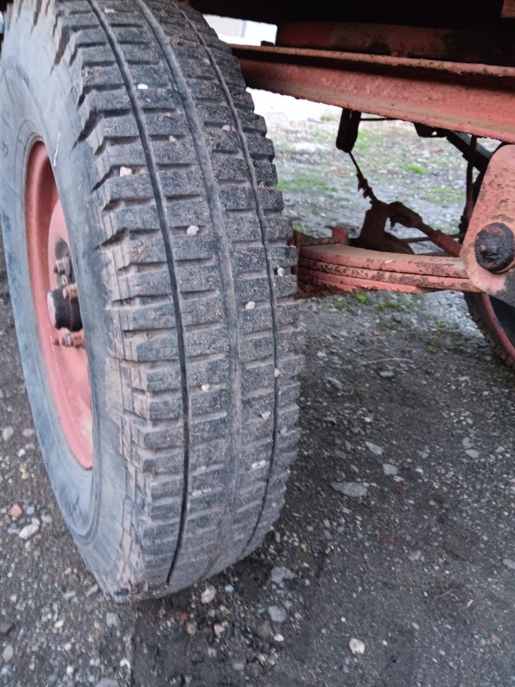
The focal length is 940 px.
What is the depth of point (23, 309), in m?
1.50
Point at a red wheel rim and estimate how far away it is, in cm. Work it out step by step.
Pixel: (46, 281)
Edges: (33, 147), (85, 469)
Span in pixels = √((85 − 33)² + (469 − 147)²) = 326 px
True span ≈ 48.0 cm
Distance from the camera = focal length × true span ÷ span in pixels = 940 × 48.0 ÷ 326 = 138.4 cm
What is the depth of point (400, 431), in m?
1.68
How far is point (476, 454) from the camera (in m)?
1.65
